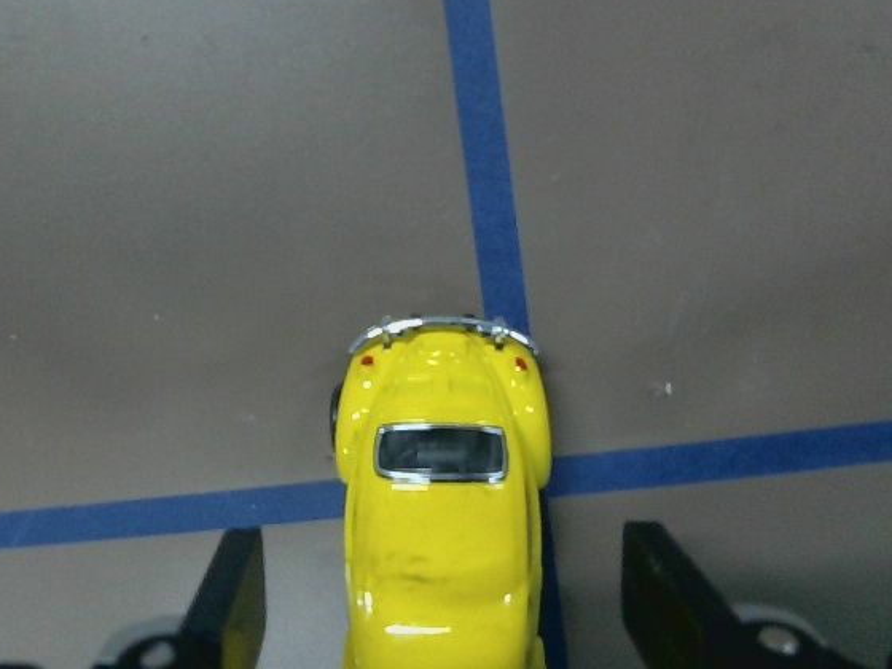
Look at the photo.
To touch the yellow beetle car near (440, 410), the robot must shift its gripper 0 mm left, 33 mm up and 2 mm back.
